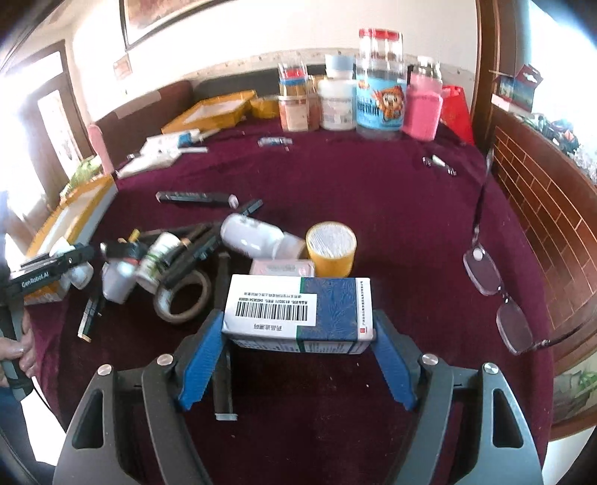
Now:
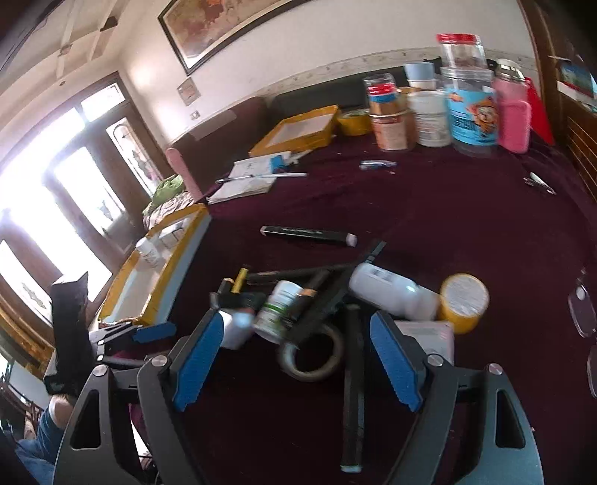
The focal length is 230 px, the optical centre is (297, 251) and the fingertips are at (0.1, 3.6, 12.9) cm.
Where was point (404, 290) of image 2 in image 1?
[268, 235]
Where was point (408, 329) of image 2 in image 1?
[267, 267]
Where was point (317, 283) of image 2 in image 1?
[193, 235]
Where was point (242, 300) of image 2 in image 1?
[126, 249]
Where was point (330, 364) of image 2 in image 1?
[197, 305]
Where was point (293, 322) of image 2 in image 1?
[166, 266]
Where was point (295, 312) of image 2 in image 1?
[169, 258]
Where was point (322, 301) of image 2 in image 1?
[194, 247]
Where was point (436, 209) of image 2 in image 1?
[320, 177]
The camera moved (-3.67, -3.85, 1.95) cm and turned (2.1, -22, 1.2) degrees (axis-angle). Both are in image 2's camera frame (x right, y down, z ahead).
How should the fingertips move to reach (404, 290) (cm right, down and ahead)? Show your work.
Match in image 1: (268, 235)
Lens distortion: too large to triangulate
Depth by eye ≈ 17.0 cm
Right of the camera ≈ 8.6 cm
Down from the camera ≈ 3.2 cm
From the fingertips = (right, down, depth) - fingertips = (8.6, 3.2, 17.0) - (0.1, 3.6, 12.9) = (8.5, -0.4, 4.1) cm
If I closed now, would that point be between the fingertips? no
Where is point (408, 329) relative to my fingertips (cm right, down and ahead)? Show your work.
Match in image 1: (267, 267)
Lens distortion: too large to triangulate
Depth by eye ≈ 14.2 cm
Right of the camera ≈ 7.8 cm
Down from the camera ≈ 5.6 cm
From the fingertips = (right, down, depth) - fingertips = (7.8, 5.6, 14.2) - (0.1, 3.6, 12.9) = (7.7, 2.0, 1.3) cm
If I closed now, would that point be between the fingertips? no
